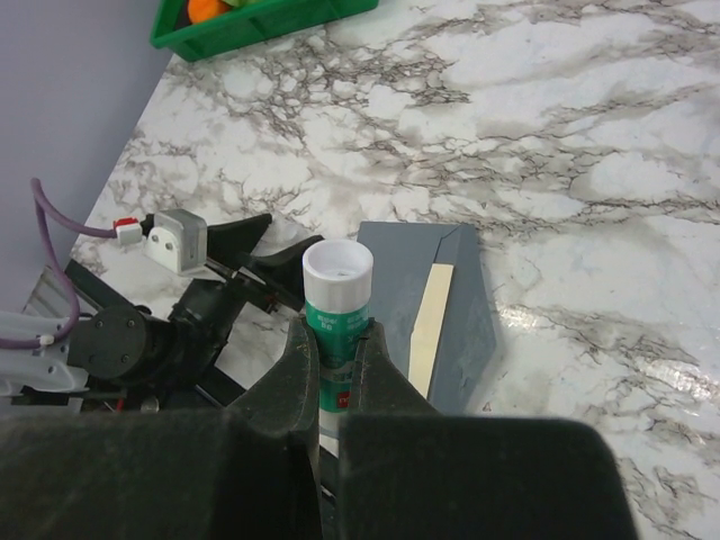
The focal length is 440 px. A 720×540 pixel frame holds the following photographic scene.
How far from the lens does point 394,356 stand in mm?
414

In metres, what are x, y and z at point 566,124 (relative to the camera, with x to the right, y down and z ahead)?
(0.186, -0.136, 0.402)

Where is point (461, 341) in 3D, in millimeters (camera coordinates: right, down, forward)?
(84, 59, 378)

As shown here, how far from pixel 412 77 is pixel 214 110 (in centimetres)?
31.1

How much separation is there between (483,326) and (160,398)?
0.383 m

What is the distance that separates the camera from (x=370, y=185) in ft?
1.581

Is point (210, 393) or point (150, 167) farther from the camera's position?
point (150, 167)

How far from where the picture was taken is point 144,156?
2.272 feet

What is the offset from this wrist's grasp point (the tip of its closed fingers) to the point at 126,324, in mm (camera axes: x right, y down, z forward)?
(-178, 21, 193)

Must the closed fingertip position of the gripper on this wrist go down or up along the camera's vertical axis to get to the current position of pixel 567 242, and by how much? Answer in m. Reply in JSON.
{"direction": "up", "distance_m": 0.045}

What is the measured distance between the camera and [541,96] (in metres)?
0.420

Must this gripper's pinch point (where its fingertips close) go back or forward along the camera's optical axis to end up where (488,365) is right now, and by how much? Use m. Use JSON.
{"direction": "forward", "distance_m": 0.226}

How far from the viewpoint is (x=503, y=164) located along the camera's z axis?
419 mm

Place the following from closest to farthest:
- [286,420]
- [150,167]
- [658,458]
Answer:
[286,420] < [658,458] < [150,167]

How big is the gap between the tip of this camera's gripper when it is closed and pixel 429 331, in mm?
265

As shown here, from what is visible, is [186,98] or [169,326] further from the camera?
[186,98]

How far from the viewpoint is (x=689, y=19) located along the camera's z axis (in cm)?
37.8

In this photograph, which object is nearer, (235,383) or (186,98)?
(235,383)

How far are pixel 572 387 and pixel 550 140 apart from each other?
0.221 metres

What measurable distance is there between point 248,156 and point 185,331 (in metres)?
0.279

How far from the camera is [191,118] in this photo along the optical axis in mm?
663

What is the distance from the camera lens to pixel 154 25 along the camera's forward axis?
0.661m

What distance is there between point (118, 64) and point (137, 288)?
0.380 m

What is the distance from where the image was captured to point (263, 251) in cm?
52.6

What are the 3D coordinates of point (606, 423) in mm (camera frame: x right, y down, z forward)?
(182, 113, 326)

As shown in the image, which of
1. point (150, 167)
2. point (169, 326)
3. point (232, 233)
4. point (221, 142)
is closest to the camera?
point (169, 326)

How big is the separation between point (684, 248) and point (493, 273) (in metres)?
0.144
